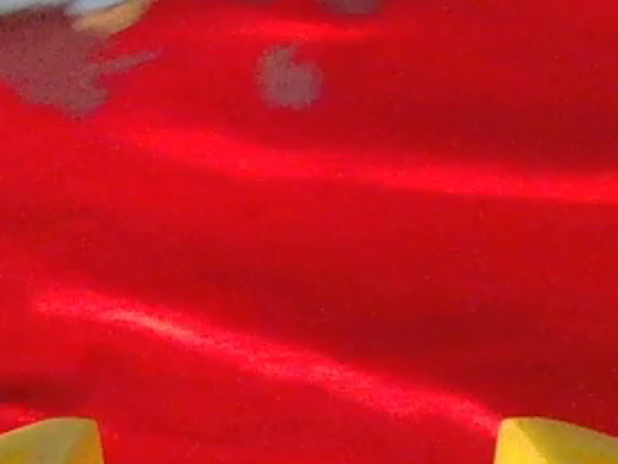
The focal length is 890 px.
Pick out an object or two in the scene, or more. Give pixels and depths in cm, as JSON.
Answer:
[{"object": "red t-shirt", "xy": [462, 236], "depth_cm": 21.6}]

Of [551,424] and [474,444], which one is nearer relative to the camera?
[551,424]

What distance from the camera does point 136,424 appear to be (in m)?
0.276

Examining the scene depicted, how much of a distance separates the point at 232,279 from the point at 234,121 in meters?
0.045

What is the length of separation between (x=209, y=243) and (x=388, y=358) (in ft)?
0.187

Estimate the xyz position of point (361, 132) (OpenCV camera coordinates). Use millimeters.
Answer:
(13, -25, 216)

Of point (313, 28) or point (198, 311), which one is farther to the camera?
point (198, 311)

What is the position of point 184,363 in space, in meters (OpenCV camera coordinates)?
(-0.036, 0.037, 0.260)

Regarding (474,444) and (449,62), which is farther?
(474,444)

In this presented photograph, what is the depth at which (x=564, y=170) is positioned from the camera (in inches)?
8.05

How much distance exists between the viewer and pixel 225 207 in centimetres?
23.8

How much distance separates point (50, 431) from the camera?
88 mm

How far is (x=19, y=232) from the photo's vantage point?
268mm

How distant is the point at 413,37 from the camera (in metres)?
0.205

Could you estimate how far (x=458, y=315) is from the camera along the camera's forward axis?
222mm

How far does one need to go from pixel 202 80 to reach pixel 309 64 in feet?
0.097

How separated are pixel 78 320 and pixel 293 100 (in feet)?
0.338

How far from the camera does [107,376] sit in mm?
275
